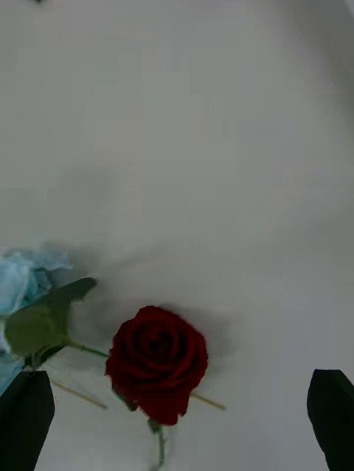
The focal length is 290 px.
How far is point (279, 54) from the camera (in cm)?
16.9
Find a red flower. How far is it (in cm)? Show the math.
Location: (158, 362)
Opposite edges: (113, 342), (198, 383)
Span in the image = √((198 − 113)² + (383 − 342)²) = 94 px
Real span ≈ 8.0 cm
Distance from the camera = focal length × real span / span in the image = 290 × 8.0 / 94 = 24.7 cm
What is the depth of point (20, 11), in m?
0.18
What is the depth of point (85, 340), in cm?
31.1
